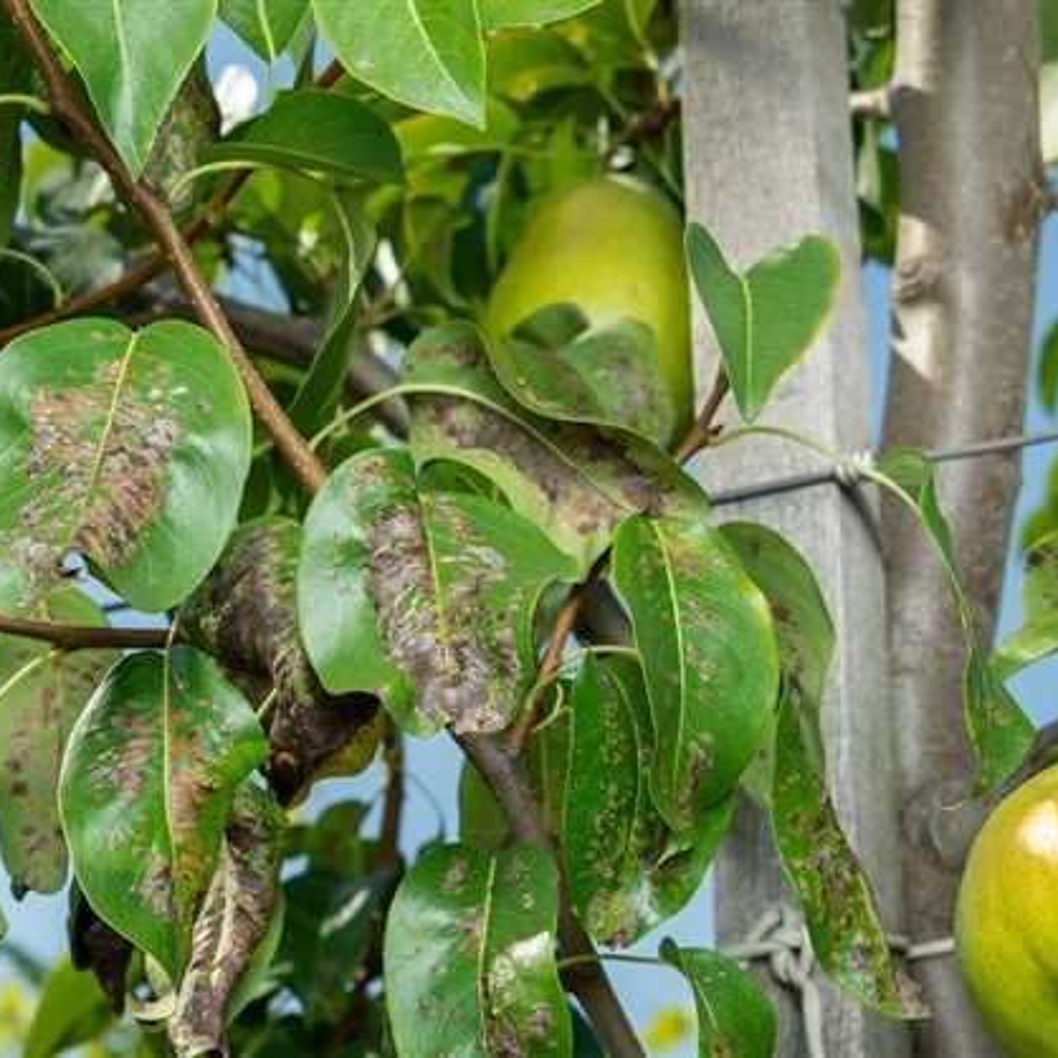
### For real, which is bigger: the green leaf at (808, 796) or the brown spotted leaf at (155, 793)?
That's the green leaf.

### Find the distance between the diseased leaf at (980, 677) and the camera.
Roughly 947 millimeters.

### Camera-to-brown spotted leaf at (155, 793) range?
Estimated at 867 millimeters.

